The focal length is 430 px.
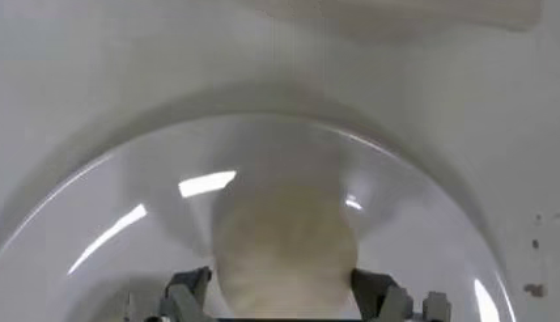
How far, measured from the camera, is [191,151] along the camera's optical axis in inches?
8.91

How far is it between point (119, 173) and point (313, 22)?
0.472 feet

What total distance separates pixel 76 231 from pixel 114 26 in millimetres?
117

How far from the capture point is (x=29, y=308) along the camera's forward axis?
0.211 m

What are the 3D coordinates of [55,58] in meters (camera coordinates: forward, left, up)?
(0.236, 0.126, 0.058)

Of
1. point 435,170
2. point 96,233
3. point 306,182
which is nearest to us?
point 96,233

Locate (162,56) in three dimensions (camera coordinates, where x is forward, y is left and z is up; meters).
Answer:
(0.247, 0.068, 0.060)

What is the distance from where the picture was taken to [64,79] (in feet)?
0.776

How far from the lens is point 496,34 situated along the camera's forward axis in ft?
0.931

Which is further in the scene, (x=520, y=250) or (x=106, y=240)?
(x=520, y=250)

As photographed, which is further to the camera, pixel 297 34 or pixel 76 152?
pixel 297 34

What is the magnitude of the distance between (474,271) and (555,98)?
5.06 inches

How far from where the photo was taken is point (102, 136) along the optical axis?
23.9 cm

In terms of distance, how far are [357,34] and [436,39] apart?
51mm

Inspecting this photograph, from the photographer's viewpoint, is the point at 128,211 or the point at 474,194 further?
the point at 474,194

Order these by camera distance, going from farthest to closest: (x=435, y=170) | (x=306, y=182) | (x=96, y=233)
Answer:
(x=435, y=170), (x=306, y=182), (x=96, y=233)

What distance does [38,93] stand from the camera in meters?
0.234

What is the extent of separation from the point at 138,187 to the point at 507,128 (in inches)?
9.09

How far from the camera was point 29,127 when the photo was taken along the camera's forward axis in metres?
0.232

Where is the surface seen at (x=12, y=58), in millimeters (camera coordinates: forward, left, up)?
(232, 149, 57)

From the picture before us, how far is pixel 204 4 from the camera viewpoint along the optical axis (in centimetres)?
25.2

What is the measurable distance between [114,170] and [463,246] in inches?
7.95

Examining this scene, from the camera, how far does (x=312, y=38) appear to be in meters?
0.263
